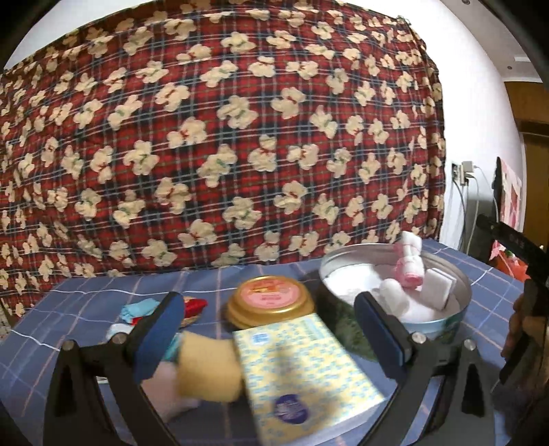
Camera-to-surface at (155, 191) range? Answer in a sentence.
The depth is 36.6 cm.
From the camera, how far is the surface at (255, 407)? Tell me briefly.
11.2 cm or so.
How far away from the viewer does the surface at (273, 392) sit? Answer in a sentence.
The surface at (273, 392) sits about 12.4 cm away.
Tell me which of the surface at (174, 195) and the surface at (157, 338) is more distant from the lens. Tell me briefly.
The surface at (174, 195).
